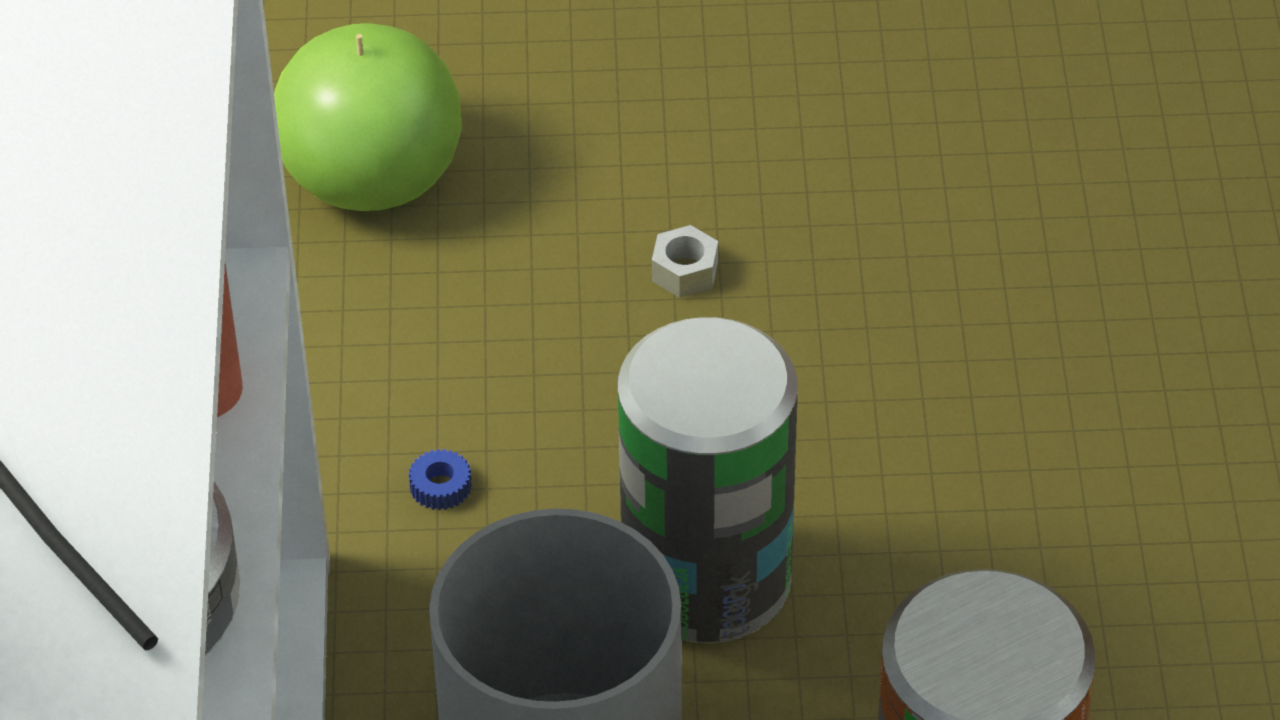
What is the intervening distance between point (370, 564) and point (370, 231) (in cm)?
18.0

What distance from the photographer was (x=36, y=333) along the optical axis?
1.021 metres

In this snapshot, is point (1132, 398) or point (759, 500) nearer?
point (759, 500)

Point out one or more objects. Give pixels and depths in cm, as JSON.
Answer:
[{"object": "nut", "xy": [684, 248], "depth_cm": 153.2}, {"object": "can", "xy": [712, 468], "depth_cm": 131.8}]

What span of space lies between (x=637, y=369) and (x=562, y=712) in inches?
5.82

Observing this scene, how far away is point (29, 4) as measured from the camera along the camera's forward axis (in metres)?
1.110

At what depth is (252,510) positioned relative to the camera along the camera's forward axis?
1.206m

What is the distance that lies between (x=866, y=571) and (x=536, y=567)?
16.2 cm

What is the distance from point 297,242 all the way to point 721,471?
299 mm

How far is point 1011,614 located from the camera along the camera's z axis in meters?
1.272

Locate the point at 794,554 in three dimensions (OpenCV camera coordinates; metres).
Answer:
(0.061, 0.077, 1.430)

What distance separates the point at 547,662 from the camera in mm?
1367

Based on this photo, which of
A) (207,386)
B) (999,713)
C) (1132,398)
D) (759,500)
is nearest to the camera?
(207,386)

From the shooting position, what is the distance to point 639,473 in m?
1.339

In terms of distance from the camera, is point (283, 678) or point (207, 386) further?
point (283, 678)

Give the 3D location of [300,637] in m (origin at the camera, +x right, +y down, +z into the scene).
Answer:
(-0.130, 0.106, 1.393)

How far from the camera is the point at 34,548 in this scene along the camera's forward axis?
970 millimetres

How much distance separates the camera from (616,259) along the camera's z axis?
153.6 cm
